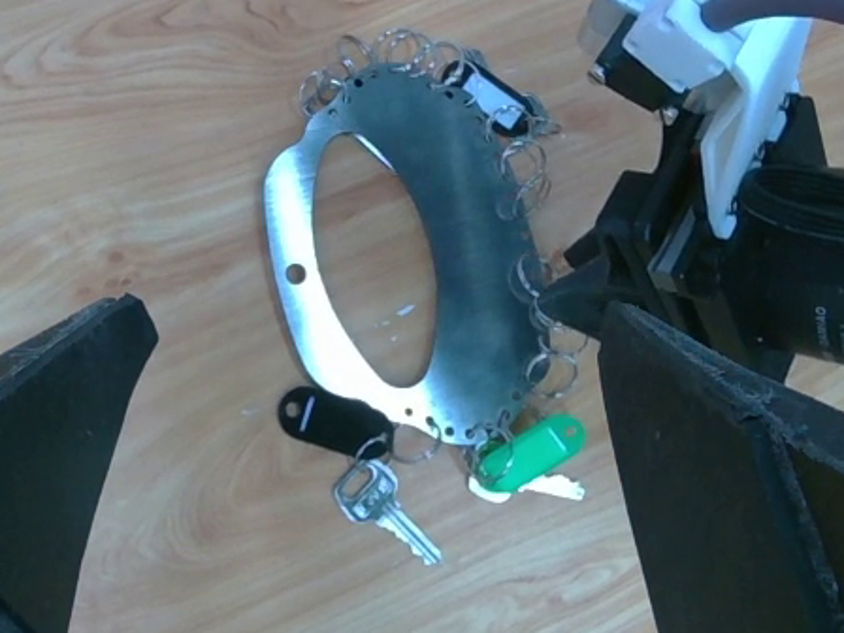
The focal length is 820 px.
Operator check: the green-tagged key seen at x=547, y=445 left or right of TCP?
=> Right!
What is the separation between the fingertips and the silver key seen at x=370, y=505?
=> Around 209mm to the silver key seen at x=370, y=505.
What is the forward (approach-axis) distance from the jaw tips to the green-tagged key seen at x=547, y=445?
=> The green-tagged key seen at x=547, y=445 is 59mm ahead.
